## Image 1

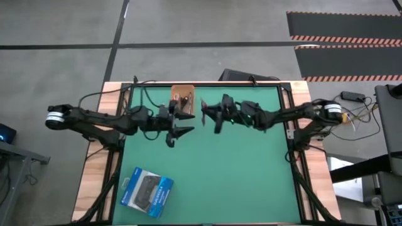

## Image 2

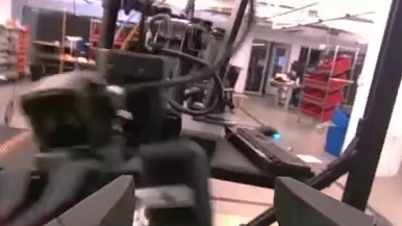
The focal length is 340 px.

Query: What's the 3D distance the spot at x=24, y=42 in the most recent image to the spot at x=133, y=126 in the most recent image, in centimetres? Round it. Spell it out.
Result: five hundred twenty-eight centimetres
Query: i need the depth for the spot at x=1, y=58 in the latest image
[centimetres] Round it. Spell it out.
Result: four hundred seventy-three centimetres
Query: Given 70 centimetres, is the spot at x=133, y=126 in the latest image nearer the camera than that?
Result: yep
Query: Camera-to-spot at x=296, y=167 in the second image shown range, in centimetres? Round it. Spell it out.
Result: ninety-six centimetres
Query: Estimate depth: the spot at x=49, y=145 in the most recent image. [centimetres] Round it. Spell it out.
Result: twenty-four centimetres
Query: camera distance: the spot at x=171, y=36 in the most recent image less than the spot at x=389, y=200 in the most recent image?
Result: yep
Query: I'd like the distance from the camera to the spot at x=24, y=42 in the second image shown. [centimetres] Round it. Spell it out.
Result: four hundred eighty-one centimetres
